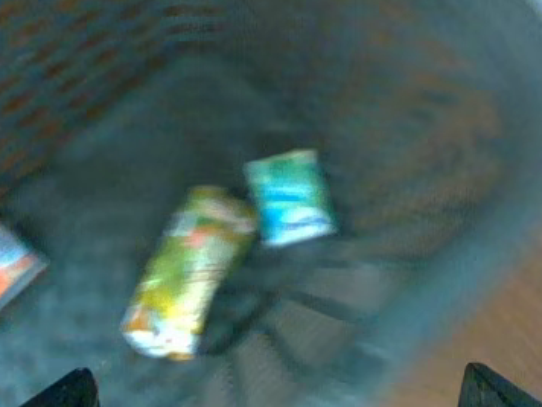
With respect to the green packet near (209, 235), does the grey basket near (40, 81) appear down or up in the frame?
up
Should a helper move the green packet left or right, as seen here, to put it in line with the gripper?
right
quick one: does the grey basket near (40, 81) move right or left to get to the green packet?
right
